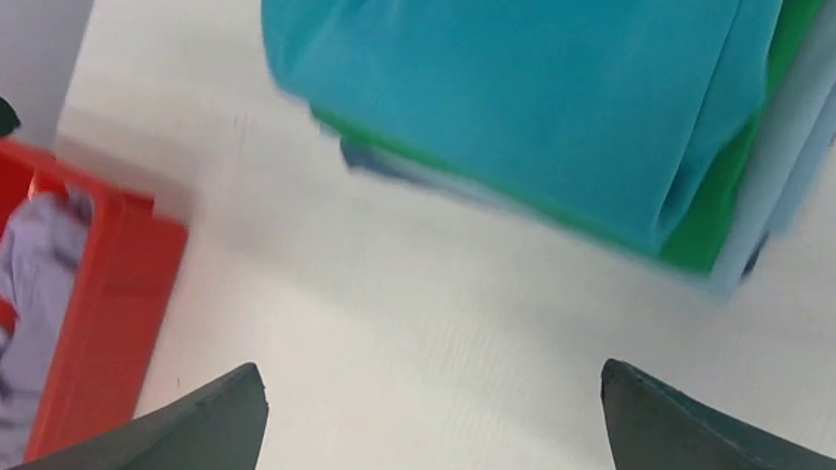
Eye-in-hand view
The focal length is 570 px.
[request] How distant is the green t-shirt at pixel [715, 227] from the gripper fingertips?
(A) 10 centimetres
(B) 7 centimetres
(C) 14 centimetres
[reply] C
[request] For the next grasp on the light blue t-shirt at pixel [817, 122], shift left or shift right?
(A) right
(B) left
[reply] A
[request] Give the along-axis distance from the fingertip plane to the light blue t-shirt at pixel [817, 122].
(A) 13 centimetres
(B) 9 centimetres
[reply] A
